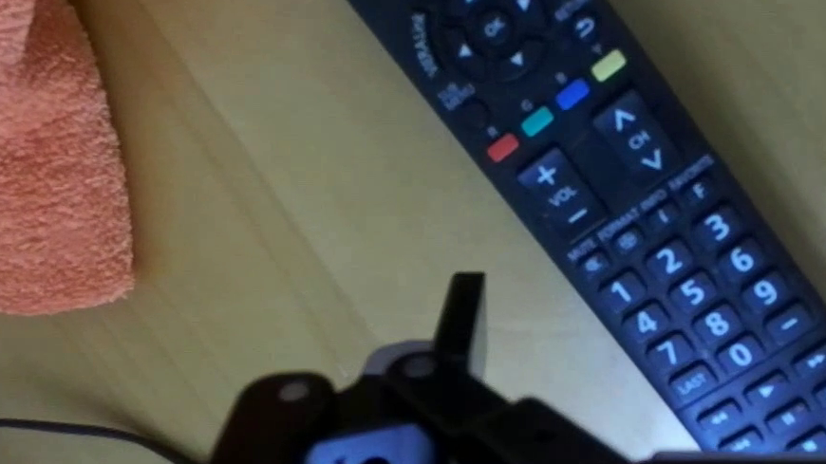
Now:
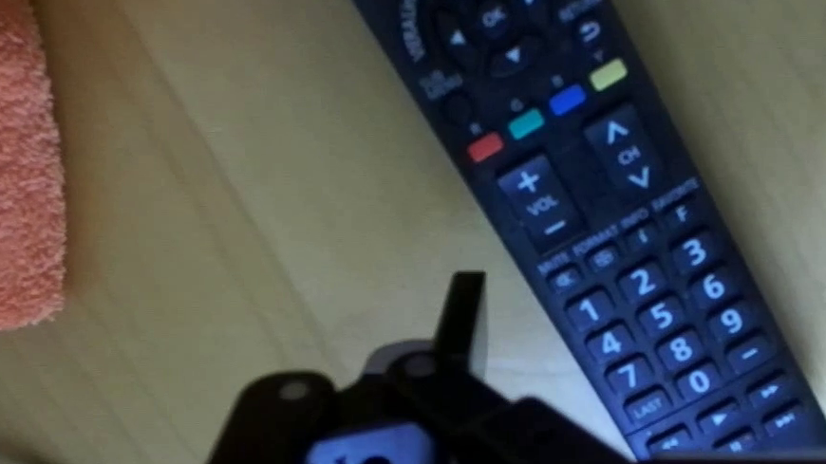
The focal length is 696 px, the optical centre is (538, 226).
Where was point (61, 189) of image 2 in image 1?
[122, 185]
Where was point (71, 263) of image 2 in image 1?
[138, 249]
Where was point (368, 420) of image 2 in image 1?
on the gripper
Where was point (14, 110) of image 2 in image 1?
[74, 119]
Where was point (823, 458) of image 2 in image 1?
on the gripper
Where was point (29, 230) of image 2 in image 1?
[98, 220]
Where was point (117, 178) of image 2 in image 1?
[167, 173]
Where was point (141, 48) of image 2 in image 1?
[176, 58]
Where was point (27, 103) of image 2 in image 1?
[84, 113]
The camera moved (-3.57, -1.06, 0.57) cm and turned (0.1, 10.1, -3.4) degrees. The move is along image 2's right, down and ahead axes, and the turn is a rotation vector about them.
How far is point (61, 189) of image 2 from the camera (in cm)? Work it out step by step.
Same point in image 1: (122, 185)
Lens distortion: small
With the camera's turn undone = (122, 185) rotated by (-0.1, -10.1, 3.4) degrees = (-62, 149)
Parallax in x = -62 - 61 = -123 px
Pixels from centre = -62 - 538 = -600 px
Depth = (focal length * move right - pixels from centre * move ahead) / parallax = (696 * (-3.57) - (-600) * 0.57) / (-123) = (-2484.72 - (-342)) / (-123) = -2142.72 / (-123) = 17.4 cm
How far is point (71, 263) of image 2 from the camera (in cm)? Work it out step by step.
Same point in image 1: (138, 249)
Lens distortion: small
With the camera's turn undone = (138, 249) rotated by (-0.1, -10.1, 3.4) degrees = (-47, 222)
Parallax in x = -47 - 71 = -118 px
Pixels from centre = -47 - 538 = -585 px
Depth = (focal length * move right - pixels from centre * move ahead) / parallax = (696 * (-3.57) - (-585) * 0.57) / (-118) = (-2484.72 - (-333.45)) / (-118) = -2151.27 / (-118) = 18.2 cm
